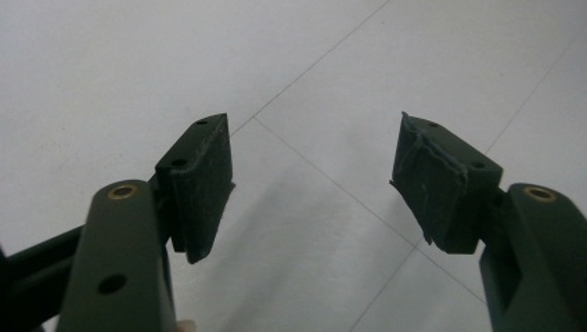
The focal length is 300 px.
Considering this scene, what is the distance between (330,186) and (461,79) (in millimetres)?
88

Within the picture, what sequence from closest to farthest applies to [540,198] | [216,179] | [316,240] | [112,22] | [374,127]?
1. [540,198]
2. [216,179]
3. [316,240]
4. [374,127]
5. [112,22]

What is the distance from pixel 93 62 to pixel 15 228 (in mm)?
98

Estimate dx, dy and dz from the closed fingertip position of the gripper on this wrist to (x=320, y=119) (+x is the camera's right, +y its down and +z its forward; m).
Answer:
(0.008, -0.018, 0.038)

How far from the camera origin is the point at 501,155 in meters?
0.13

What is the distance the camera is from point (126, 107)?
0.16m

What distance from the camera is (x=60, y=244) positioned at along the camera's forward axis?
0.07m

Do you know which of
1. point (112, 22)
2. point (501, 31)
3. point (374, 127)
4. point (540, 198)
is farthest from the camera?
point (112, 22)

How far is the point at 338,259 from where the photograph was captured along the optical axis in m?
0.12

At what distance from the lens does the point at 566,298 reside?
47mm

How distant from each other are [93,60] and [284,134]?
0.13 metres

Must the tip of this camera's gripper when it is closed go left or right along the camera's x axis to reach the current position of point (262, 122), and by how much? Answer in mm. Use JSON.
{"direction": "left", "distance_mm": 20}

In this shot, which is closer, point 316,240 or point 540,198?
point 540,198

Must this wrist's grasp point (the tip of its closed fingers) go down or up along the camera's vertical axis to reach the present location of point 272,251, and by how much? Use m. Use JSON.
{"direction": "down", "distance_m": 0.038}

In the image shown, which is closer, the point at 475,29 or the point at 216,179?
the point at 216,179

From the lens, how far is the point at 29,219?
0.435 feet

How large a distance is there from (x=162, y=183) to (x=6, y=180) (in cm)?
12.2

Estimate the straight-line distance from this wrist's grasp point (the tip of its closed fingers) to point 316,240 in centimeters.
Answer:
3.7

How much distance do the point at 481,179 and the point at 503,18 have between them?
0.14 metres

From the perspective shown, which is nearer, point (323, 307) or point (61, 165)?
point (323, 307)

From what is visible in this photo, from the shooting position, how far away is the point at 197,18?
0.604 ft

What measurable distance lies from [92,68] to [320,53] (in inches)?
5.16

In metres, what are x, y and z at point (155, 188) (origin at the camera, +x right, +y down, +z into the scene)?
(-0.037, 0.006, 0.081)

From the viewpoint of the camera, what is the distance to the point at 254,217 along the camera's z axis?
12.6 centimetres

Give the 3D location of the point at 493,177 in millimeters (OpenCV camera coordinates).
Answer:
(48, 3, 71)

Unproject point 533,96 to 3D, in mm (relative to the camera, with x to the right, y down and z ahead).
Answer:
(115, -34, 143)

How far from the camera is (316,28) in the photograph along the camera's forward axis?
17.3cm
